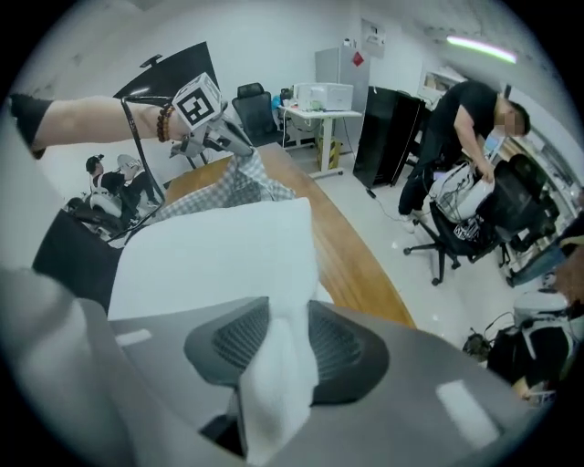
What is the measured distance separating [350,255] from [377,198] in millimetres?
1337

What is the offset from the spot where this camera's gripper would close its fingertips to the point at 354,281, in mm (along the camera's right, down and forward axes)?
(128, 43, 146)

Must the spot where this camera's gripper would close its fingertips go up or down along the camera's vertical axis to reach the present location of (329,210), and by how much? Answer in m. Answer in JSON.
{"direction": "up", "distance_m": 0.111}

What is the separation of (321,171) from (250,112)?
1138mm

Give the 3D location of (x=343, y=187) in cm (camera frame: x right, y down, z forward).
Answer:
(55.4, -49.1, 143.8)

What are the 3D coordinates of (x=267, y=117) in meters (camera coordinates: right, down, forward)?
(-0.307, -1.426, 1.428)

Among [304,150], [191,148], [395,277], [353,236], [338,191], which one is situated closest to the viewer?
[191,148]

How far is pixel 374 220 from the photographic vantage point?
3.817ft

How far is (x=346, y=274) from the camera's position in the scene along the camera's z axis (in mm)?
263

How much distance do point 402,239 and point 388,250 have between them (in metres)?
0.207

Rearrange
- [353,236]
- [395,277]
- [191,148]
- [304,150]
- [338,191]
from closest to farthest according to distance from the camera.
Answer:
[191,148], [353,236], [395,277], [338,191], [304,150]

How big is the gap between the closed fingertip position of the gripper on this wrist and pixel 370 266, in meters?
0.233

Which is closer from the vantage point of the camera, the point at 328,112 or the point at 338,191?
the point at 328,112

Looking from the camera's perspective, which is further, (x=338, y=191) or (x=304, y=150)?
(x=304, y=150)

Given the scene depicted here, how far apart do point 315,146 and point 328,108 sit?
114.7 centimetres

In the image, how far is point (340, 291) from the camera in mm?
245

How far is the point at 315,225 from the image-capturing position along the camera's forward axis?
335mm

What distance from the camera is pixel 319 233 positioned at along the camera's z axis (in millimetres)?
322

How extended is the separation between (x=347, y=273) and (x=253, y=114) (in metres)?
1.955

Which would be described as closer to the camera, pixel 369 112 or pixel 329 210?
pixel 329 210

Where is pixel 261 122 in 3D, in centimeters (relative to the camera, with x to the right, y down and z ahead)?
(-38.7, -136.4, 145.4)

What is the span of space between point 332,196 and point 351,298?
50.02 inches

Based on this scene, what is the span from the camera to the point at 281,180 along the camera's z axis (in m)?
0.442

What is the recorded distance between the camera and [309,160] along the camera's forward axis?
1.772 m

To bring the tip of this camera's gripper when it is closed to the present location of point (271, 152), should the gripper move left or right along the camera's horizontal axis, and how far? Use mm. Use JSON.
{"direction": "left", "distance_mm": 87}

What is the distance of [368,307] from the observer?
22.1 centimetres

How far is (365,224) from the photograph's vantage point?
45.13 inches
